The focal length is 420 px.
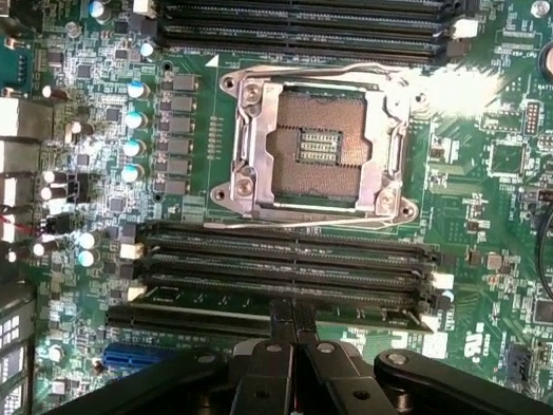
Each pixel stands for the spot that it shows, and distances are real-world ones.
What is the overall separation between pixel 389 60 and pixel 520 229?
0.105m

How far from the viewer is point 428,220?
20.9 centimetres

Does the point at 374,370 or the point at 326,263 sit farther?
the point at 326,263

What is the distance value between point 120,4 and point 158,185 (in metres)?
0.093

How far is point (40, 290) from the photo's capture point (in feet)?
0.718

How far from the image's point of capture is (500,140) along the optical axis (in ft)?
0.669

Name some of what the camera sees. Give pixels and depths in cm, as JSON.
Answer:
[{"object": "bare CPU socket", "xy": [308, 148], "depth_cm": 20.6}, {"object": "ram", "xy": [366, 314], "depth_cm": 20.3}]

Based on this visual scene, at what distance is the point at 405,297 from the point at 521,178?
0.265ft

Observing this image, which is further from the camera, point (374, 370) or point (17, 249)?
point (17, 249)

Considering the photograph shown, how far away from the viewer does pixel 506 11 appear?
0.651 ft

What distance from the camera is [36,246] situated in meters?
0.203

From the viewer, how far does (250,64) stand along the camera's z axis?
204 mm

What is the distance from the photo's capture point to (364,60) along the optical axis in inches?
7.93

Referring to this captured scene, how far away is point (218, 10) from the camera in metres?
0.201

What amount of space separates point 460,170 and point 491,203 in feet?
0.073

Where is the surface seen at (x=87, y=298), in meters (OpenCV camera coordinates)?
(-0.101, 0.048, 0.218)

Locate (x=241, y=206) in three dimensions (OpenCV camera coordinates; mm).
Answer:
(-18, -1, 209)

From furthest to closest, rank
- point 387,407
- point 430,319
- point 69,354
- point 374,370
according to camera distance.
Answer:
point 69,354
point 430,319
point 374,370
point 387,407
